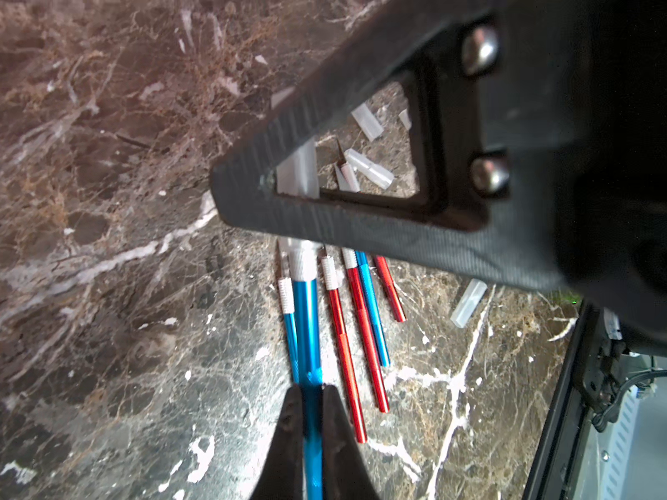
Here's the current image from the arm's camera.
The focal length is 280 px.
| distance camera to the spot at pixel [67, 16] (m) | 0.134 |
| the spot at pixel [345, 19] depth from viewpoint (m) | 0.218 |
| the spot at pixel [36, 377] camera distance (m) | 0.120 |
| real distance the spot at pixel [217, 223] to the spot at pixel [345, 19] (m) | 0.182 |
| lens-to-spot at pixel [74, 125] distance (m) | 0.133 |
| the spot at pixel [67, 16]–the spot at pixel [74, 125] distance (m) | 0.057 |
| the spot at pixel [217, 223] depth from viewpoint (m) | 0.161 |
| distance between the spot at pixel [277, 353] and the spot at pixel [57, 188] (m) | 0.141 |
